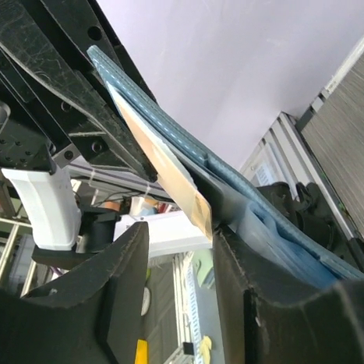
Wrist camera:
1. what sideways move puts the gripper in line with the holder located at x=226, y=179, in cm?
About 1.8 cm right, I think.
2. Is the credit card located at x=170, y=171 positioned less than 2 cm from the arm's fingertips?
no
